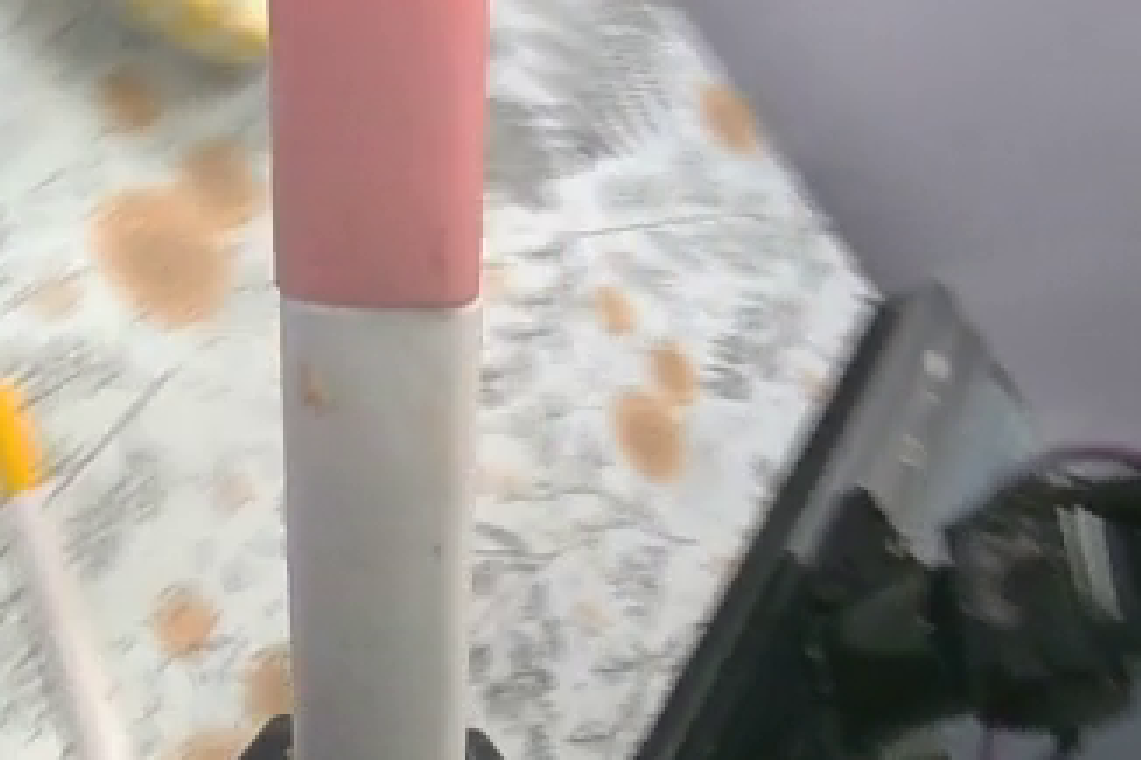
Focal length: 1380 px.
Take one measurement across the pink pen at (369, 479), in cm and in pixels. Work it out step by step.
Actual size ≈ 1.2 cm
Opposite edges: (288, 479), (470, 479)
Size in pixels = 470 - 288 = 182 px
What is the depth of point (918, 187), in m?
0.720
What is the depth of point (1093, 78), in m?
0.650
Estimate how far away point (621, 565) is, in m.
0.518
